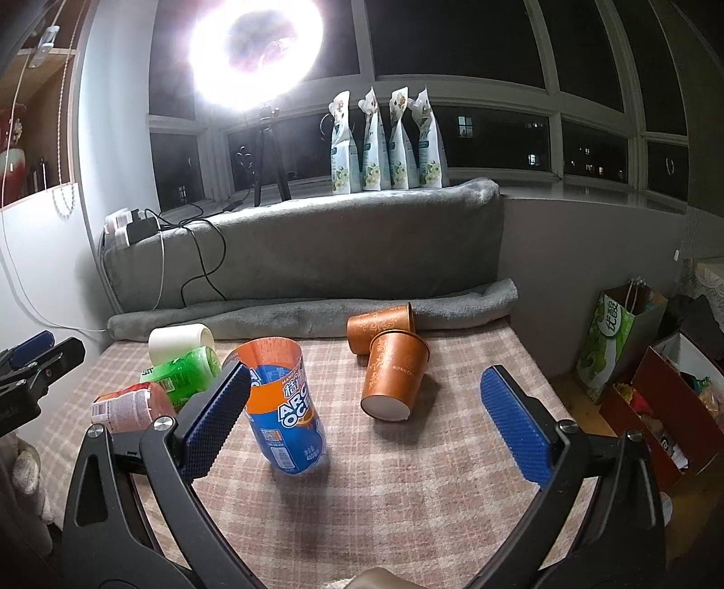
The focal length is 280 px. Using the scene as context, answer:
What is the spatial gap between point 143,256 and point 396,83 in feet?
3.55

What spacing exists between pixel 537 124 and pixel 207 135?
1530 mm

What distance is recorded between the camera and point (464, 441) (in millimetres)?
235

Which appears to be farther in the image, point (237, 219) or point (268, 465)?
point (237, 219)

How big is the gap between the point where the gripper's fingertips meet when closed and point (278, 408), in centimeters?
9.7

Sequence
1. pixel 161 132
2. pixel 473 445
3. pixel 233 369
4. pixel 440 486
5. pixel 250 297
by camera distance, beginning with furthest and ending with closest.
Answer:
pixel 161 132 → pixel 250 297 → pixel 473 445 → pixel 440 486 → pixel 233 369

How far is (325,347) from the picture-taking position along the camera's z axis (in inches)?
16.14

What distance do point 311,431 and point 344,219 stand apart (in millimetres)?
301

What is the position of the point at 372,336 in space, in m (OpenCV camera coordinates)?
(0.012, 0.063, 0.349)

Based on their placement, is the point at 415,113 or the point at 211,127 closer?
the point at 415,113

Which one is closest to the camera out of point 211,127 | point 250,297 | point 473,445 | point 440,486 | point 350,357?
point 440,486

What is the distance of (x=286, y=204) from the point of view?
16.90 inches

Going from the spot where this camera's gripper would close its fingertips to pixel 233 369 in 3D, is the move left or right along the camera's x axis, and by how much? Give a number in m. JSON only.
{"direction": "left", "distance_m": 0.051}

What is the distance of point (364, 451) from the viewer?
24.3cm

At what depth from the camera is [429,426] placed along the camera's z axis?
0.26 meters

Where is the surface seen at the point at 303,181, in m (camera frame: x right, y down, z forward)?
(-0.259, -0.455, 1.135)

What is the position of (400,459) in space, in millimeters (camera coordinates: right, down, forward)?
(35, 165, 227)

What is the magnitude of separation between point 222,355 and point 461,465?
0.38 meters

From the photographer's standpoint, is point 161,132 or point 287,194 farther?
point 161,132

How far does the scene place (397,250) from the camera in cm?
42.8

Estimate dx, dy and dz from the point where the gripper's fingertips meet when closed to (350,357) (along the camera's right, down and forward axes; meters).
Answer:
(-0.019, 0.064, 0.253)

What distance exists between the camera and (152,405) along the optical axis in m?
0.21

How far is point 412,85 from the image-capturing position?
0.92m

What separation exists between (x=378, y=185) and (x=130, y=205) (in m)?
0.70

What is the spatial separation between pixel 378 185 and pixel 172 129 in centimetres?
85.4

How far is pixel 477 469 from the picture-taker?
0.20 metres

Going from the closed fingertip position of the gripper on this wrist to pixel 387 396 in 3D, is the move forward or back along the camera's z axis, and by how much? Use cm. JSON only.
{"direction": "forward", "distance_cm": 11.9}
